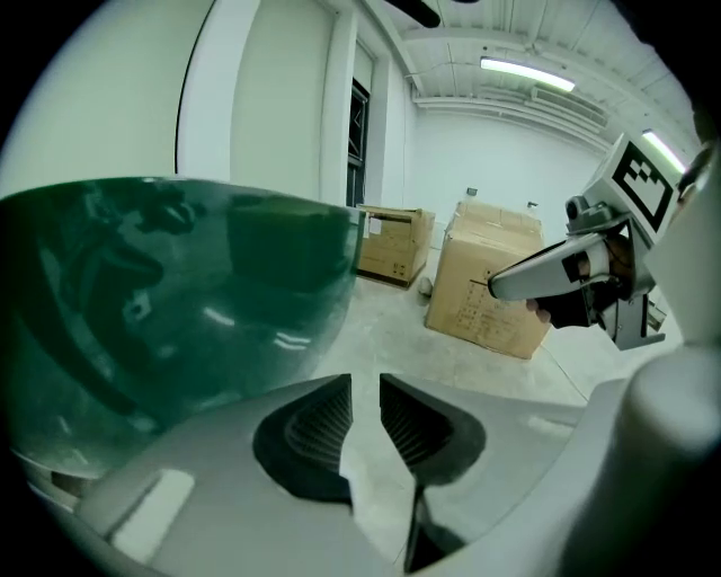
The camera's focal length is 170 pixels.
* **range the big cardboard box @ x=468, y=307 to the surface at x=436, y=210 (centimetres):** 261
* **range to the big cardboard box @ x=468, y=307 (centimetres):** 65
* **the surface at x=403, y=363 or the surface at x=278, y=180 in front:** surface at x=403, y=363
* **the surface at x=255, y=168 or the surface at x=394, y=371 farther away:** surface at x=255, y=168
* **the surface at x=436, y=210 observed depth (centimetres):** 265
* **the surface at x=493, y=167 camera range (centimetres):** 199
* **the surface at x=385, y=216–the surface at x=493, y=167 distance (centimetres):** 270
